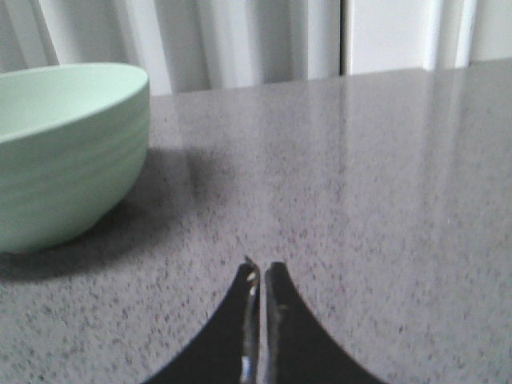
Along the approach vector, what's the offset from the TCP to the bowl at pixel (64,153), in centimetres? 10.9 cm along the approach axis.
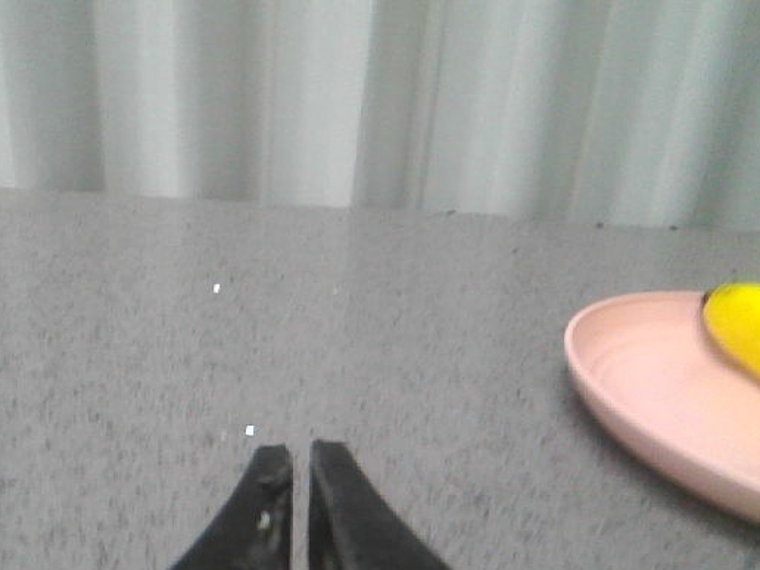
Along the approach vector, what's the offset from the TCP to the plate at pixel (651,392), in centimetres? 22.0 cm along the approach axis.
